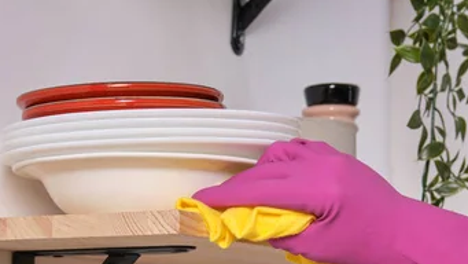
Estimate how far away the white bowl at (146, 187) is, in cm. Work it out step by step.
Opposite edges: (13, 172), (252, 163)
Physical size ≈ 19.8 cm
Size in pixels = √((252 - 13)² + (172 - 163)²) = 239 px
Focal length ≈ 940 px
Distance from the camera = focal length × physical size / size in pixels = 940 × 19.8 / 239 = 77.9 cm
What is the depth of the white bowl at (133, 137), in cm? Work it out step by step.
Opposite edges: (2, 141), (295, 133)
Physical size ≈ 23.1 cm
Size in pixels = √((295 - 2)² + (141 - 133)²) = 293 px
Distance from the camera = focal length × physical size / size in pixels = 940 × 23.1 / 293 = 74.1 cm
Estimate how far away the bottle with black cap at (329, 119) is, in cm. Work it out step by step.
Opposite edges: (344, 82), (344, 153)
Physical size ≈ 6.8 cm
Size in pixels = 153 - 82 = 71 px
Distance from the camera = focal length × physical size / size in pixels = 940 × 6.8 / 71 = 90.0 cm
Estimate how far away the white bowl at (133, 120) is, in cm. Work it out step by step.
Opposite edges: (18, 122), (296, 120)
Physical size ≈ 22.1 cm
Size in pixels = √((296 - 18)² + (122 - 120)²) = 278 px
Distance from the camera = focal length × physical size / size in pixels = 940 × 22.1 / 278 = 74.7 cm
